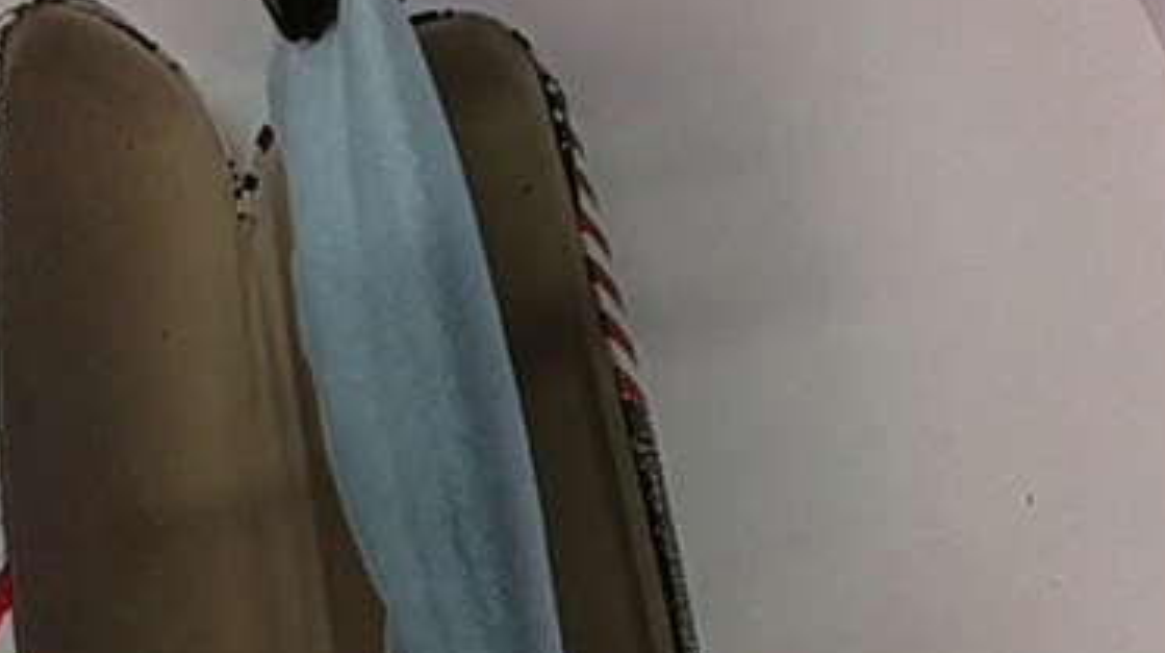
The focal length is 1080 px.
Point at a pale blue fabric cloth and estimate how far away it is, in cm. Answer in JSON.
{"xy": [398, 314], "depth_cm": 9.9}
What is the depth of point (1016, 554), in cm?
24.7
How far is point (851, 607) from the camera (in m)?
0.219
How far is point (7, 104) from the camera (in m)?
0.122
